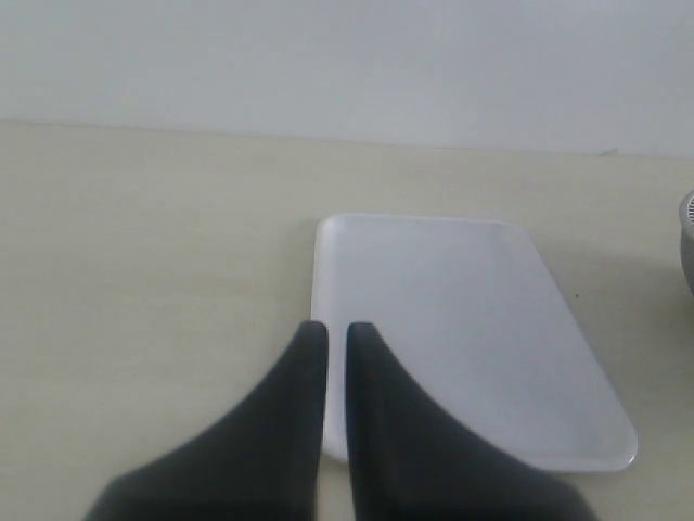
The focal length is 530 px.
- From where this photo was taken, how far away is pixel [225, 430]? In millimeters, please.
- 71 mm
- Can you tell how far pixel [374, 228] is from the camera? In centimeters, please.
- 52.0 cm
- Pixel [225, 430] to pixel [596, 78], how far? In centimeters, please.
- 68.8 cm
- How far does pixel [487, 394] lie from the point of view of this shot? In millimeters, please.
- 357 mm
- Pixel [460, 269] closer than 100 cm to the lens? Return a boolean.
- true
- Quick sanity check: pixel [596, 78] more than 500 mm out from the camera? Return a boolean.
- true
